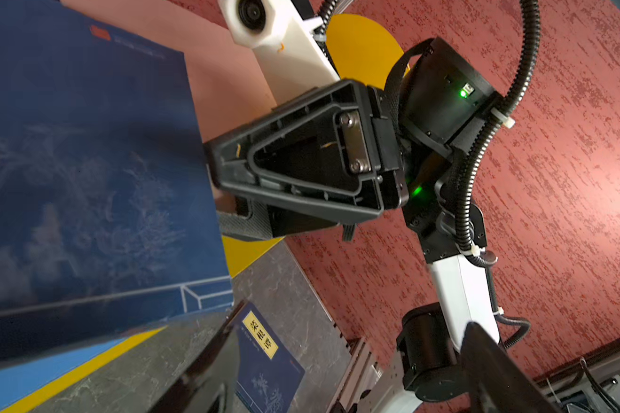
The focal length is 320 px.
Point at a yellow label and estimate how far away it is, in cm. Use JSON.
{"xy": [252, 322], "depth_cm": 64.5}
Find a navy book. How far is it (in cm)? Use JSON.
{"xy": [270, 372], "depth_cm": 61.5}
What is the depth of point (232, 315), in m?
0.63
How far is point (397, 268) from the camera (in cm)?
86.5
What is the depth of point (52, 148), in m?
0.10
